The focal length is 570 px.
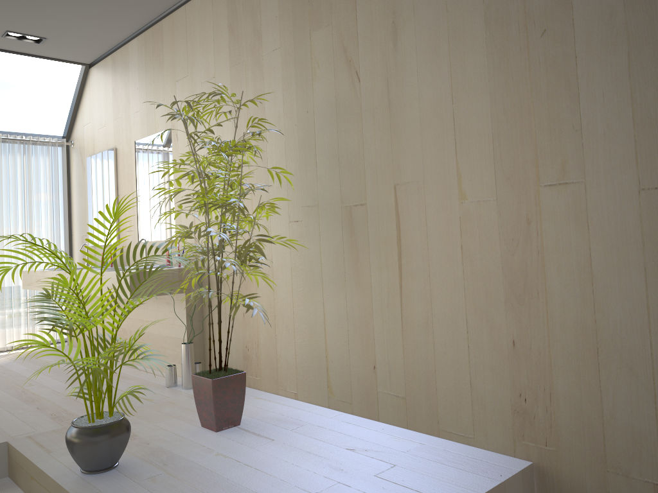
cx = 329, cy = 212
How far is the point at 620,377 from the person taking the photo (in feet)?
6.57

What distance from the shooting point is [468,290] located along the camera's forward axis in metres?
2.46

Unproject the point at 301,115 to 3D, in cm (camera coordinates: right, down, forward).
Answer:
(-16, -56, 326)

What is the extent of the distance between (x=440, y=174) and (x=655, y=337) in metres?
1.06

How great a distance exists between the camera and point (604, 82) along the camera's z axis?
2.04 meters

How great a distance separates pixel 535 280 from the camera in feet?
7.33

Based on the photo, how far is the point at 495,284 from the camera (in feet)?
7.75

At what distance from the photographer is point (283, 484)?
2.15 m

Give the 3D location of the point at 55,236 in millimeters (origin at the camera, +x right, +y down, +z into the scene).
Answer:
(-2785, 246, 5795)

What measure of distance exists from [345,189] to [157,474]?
158cm

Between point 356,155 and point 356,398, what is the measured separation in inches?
49.5

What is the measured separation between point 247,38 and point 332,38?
2.68 feet

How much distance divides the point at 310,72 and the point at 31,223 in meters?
3.84

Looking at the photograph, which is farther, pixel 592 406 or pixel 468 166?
pixel 468 166

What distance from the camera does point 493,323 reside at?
237 centimetres

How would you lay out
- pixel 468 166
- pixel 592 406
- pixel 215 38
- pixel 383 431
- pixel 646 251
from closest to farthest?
pixel 646 251, pixel 592 406, pixel 468 166, pixel 383 431, pixel 215 38

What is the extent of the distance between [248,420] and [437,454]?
1.06 m

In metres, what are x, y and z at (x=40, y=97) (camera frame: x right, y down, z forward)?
(-7.55, -3.02, 14.90)

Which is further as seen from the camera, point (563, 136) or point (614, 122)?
point (563, 136)

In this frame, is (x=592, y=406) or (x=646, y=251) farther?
(x=592, y=406)

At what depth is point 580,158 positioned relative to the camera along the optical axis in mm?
2104

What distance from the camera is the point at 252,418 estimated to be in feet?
9.82

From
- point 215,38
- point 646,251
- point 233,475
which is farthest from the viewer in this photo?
point 215,38
